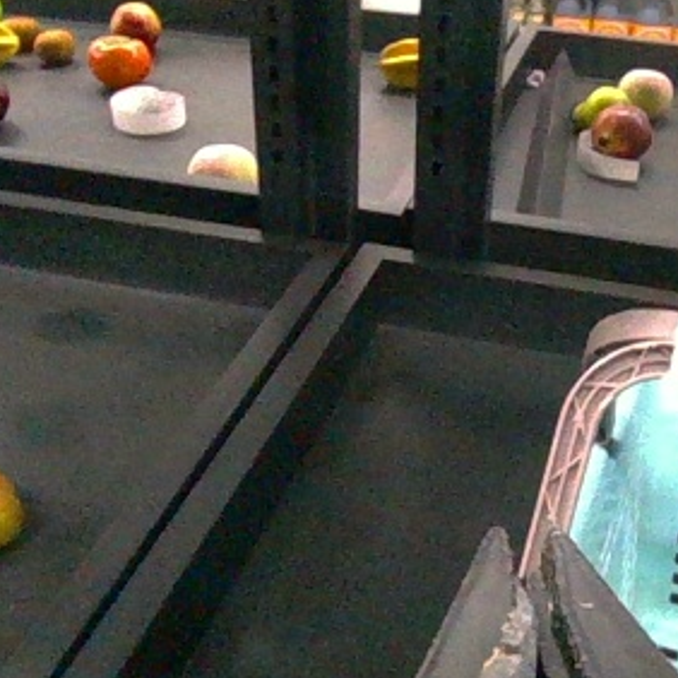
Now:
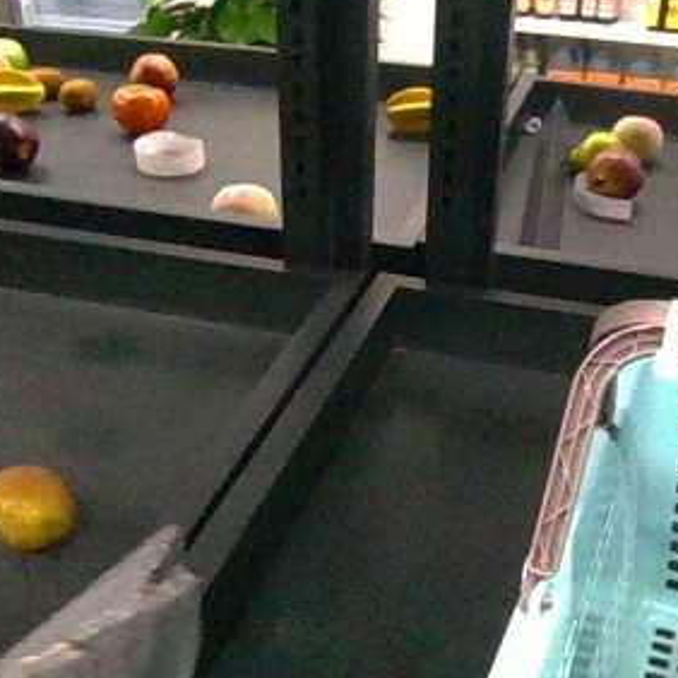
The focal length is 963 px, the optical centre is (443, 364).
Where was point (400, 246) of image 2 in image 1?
[388, 213]
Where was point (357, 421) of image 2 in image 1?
[336, 408]
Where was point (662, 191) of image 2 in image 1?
[671, 150]
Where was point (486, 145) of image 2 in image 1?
[479, 103]
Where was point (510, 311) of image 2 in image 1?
[505, 286]
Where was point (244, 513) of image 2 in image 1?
[203, 521]
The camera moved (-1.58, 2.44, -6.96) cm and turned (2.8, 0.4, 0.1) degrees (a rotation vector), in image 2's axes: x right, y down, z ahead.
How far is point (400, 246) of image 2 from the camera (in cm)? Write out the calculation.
Match in image 1: (388, 213)
Lens distortion: small
With the camera's turn undone = (388, 213) rotated by (-2.8, -0.4, -0.1) degrees = (381, 261)
Disparity in x = 381 − 400 = -19 px
Pixels from centre = 381 − 443 = -62 px
Depth = (focal length × move right − pixels from centre × move ahead) / disparity = (963 × (-1.58) − (-62) × (-6.96)) / (-19) = (-1521.54 − 431.52) / (-19) = -1953.06 / (-19) = 102.8 cm
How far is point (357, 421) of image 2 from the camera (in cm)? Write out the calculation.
Match in image 1: (336, 408)
Lens distortion: small
With the camera's turn undone = (336, 408) rotated by (-2.8, -0.4, -0.1) degrees = (329, 456)
Disparity in y = 456 − 421 = 35 px
Pixels from centre = 456 − 364 = 92 px
Depth = (focal length × move down − pixels from centre × move ahead) / disparity = (963 × 2.44 − 92 × (-6.96)) / 35 = (2349.72 − (-640.32)) / 35 = 2990.04 / 35 = 85.4 cm
